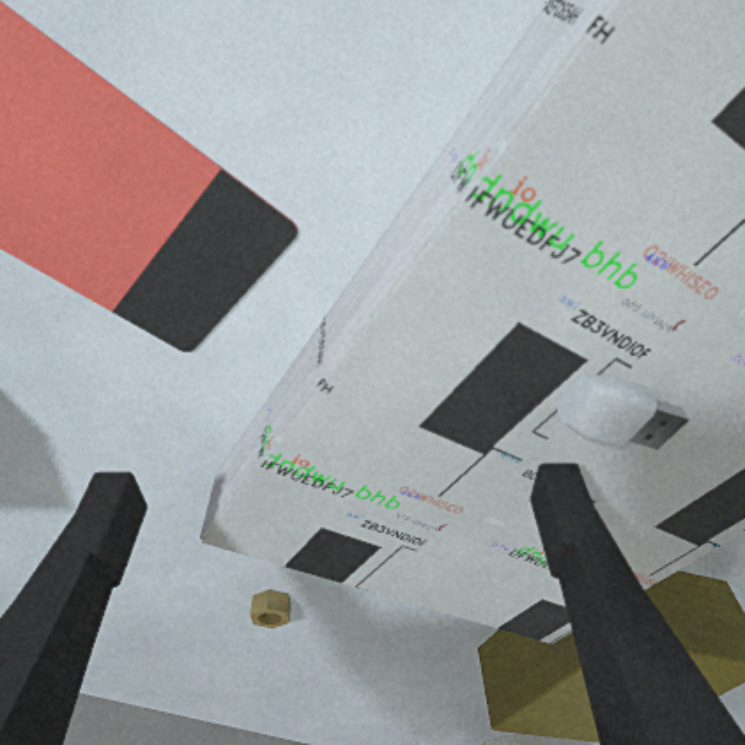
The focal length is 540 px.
Estimate the left/right move needed to align the gripper with the plug at 618,413.
=> right by 67 millimeters
What's the left-right separation from the fingertips to the nut at 271,604?
=> left by 34 millimeters
Is the gripper's aim off the card at 62,167 by no more than 40 millimeters?
=> no
So is the box at 552,673 left of the fingers, or right of them?
=> right
